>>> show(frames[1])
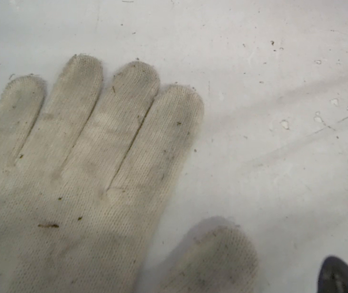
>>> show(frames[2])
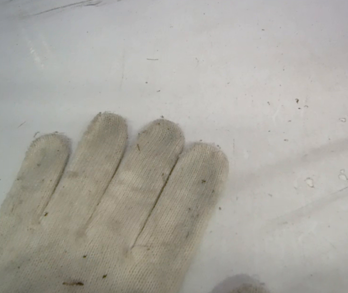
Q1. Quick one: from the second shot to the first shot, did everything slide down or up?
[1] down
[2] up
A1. [2]

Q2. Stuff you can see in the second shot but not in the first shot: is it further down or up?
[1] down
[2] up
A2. [2]

